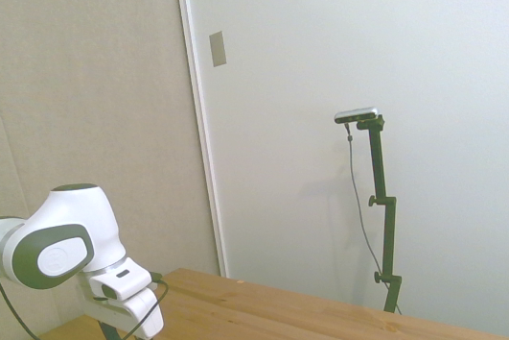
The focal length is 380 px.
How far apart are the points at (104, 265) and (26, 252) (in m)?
0.122
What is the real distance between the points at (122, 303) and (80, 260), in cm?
9.6
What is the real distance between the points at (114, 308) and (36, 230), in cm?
19.3
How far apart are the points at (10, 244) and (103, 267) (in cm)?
13.4
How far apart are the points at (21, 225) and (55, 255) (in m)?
0.074
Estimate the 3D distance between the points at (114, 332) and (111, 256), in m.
0.189
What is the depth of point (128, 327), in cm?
62.7
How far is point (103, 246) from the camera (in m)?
0.589
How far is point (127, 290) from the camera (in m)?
0.576
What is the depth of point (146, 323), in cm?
59.2
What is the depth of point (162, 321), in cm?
61.6
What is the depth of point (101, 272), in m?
0.595
